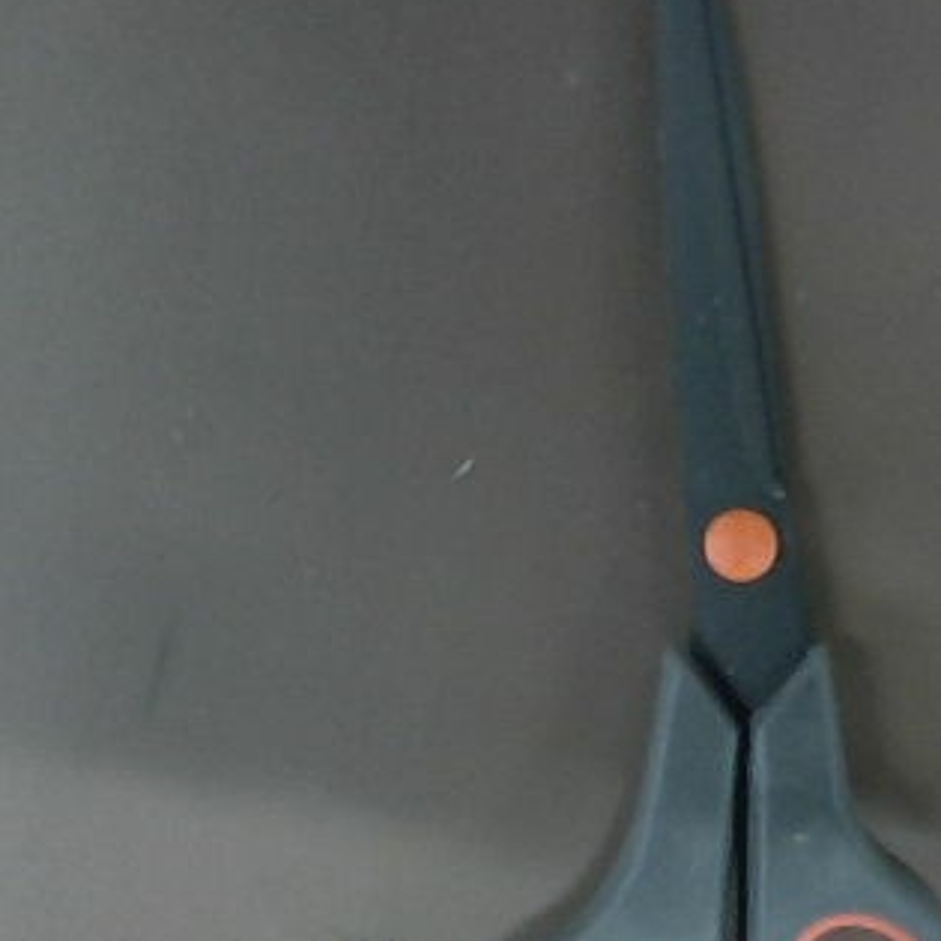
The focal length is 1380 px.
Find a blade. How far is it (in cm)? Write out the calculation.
Location: (754, 634)
Edge pixels: (675, 319), (768, 313)
Size in pixels = sqrt((768 - 675)^2 + (319 - 313)^2) = 93 px
Physical size ≈ 1.3 cm
Depth = focal length * physical size / size in pixels = 1380 * 1.3 / 93 = 19.3 cm
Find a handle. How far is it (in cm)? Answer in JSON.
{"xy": [820, 879], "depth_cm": 19.8}
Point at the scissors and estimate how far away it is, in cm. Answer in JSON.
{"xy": [748, 825], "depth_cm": 20.4}
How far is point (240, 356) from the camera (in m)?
0.20
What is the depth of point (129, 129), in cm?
19.6
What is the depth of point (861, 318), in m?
0.19
